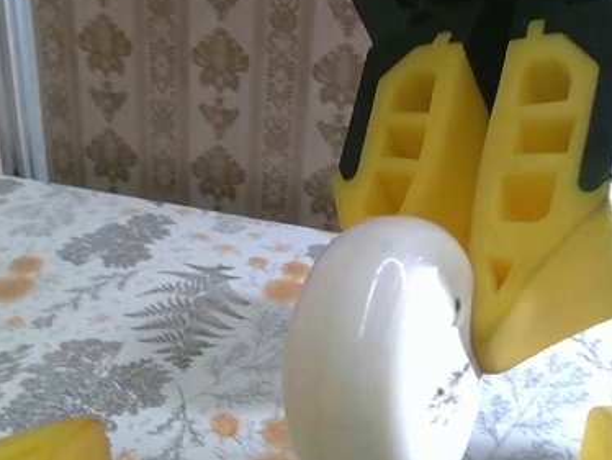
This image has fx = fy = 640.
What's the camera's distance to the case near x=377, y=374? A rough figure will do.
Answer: About 9 cm.
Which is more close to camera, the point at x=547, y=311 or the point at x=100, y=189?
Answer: Going with the point at x=547, y=311.
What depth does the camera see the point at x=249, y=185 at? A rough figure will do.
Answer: Around 77 cm.
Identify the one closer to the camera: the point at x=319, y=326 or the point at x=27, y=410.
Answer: It looks like the point at x=319, y=326 is nearer.
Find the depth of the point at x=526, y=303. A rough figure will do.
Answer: Roughly 11 cm from the viewpoint.
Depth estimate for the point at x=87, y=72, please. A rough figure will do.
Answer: Roughly 76 cm from the viewpoint.
